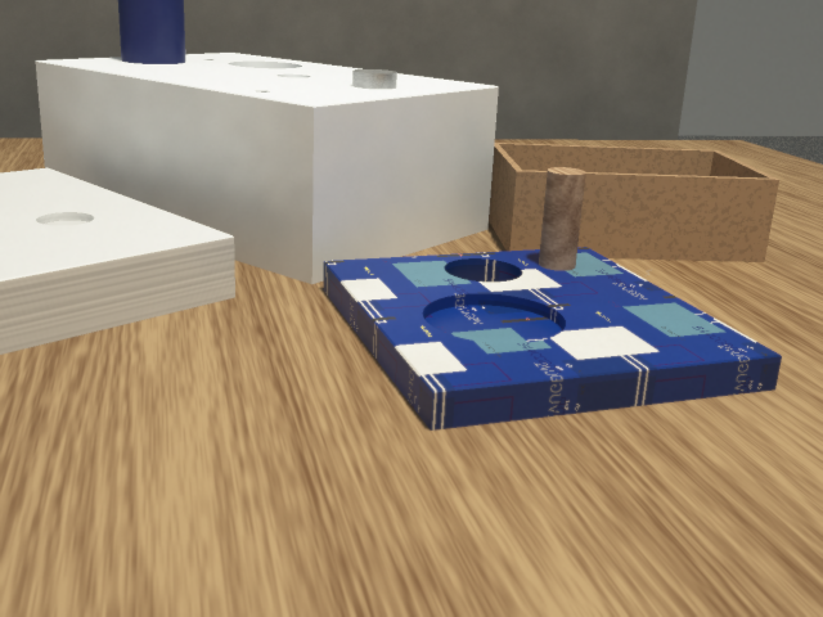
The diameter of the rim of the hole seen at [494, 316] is 4.6cm.
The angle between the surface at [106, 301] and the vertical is 0 degrees.
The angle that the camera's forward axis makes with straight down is 70 degrees.
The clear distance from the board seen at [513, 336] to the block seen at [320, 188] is 0.8cm.
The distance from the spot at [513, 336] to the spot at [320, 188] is 10.1cm.
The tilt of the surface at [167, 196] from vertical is 0 degrees.
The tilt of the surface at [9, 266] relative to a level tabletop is 0 degrees.
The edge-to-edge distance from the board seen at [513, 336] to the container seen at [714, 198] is 2.3cm.
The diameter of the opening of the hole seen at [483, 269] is 2.9cm.
